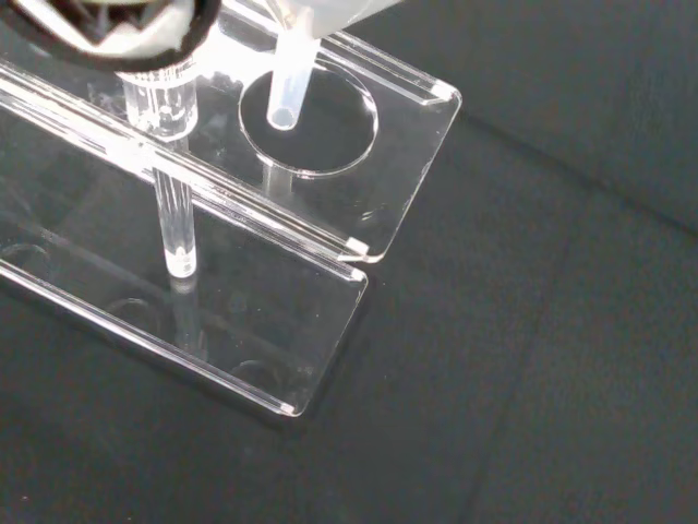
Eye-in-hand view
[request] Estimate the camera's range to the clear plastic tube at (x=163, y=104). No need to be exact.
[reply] 21cm
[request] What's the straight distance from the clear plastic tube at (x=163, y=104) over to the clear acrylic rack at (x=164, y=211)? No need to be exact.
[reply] 11cm
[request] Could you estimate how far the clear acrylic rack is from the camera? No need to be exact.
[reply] 31cm
